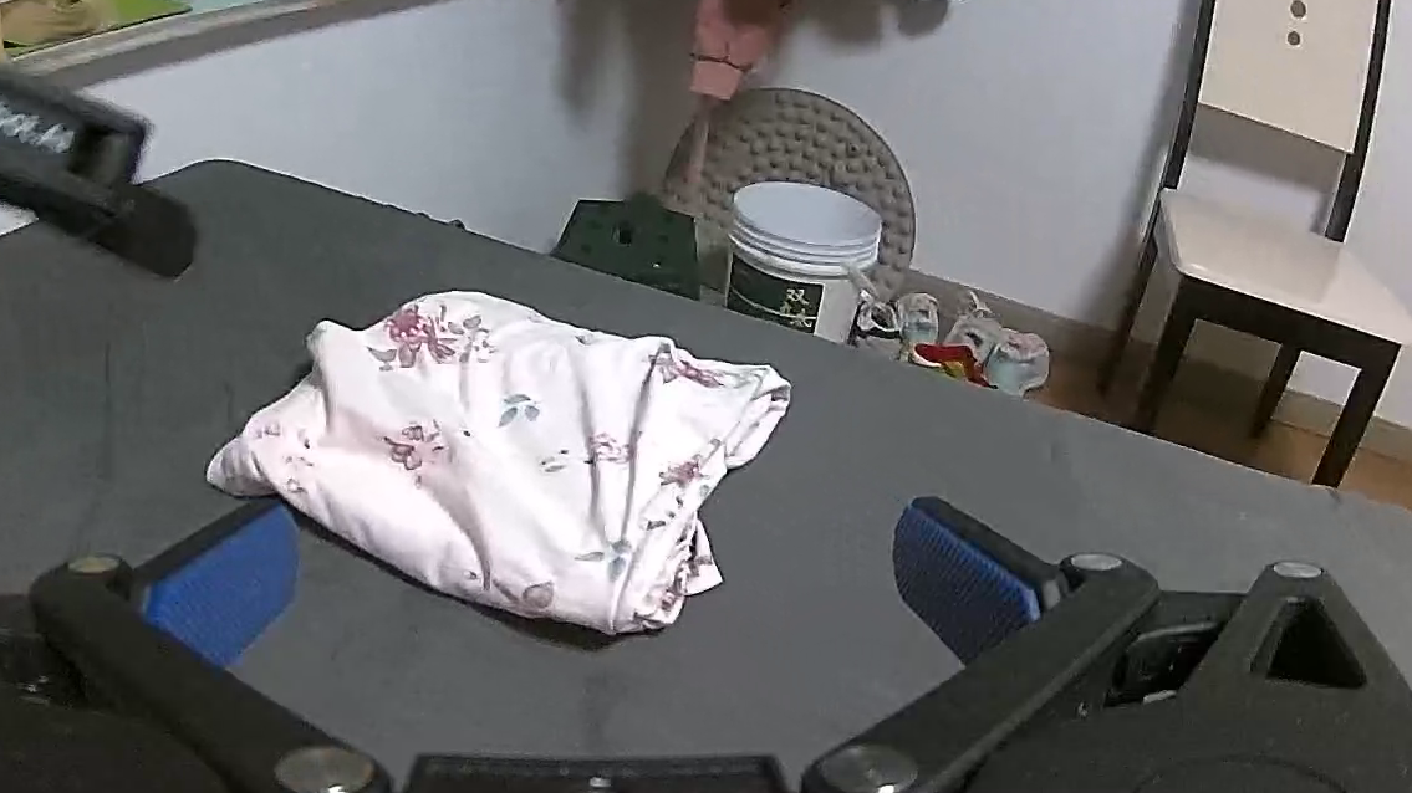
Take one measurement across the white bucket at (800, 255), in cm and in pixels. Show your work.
Real span ≈ 19.1 cm
Opposite edges: (730, 235), (848, 270)
Span in pixels = √((848 − 730)² + (270 − 235)²) = 123 px
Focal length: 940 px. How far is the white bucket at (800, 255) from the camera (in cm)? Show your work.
Distance from the camera = focal length × real span / span in pixels = 940 × 19.1 / 123 = 146.0 cm
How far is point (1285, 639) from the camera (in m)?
0.071
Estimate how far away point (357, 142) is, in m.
1.098
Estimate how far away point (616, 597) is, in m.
0.377
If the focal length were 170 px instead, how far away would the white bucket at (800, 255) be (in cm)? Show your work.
Distance from the camera = focal length × real span / span in pixels = 170 × 19.1 / 123 = 26.4 cm
